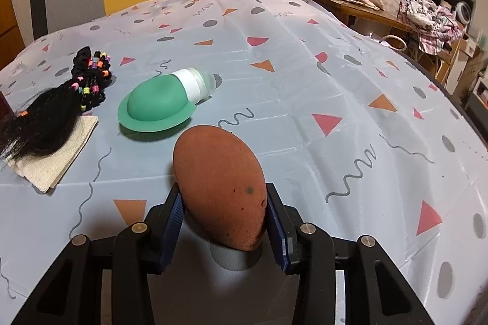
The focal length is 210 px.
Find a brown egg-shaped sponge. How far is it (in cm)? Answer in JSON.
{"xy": [220, 188], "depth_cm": 9.6}
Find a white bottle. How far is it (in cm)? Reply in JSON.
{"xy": [192, 85], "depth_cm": 17.8}
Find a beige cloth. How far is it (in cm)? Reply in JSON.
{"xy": [54, 164], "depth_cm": 13.0}
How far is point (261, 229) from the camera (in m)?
0.10
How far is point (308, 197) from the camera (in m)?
0.13
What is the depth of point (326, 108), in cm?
18.4
